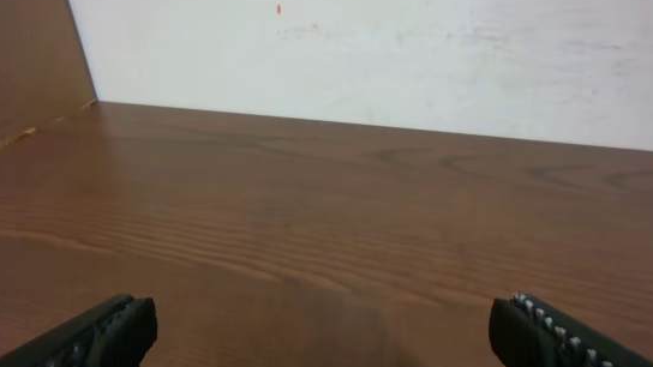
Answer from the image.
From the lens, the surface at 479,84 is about 0.557 m away.
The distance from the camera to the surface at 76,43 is 0.640 m.
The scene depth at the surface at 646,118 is 0.535 m.
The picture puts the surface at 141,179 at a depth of 0.471 m.
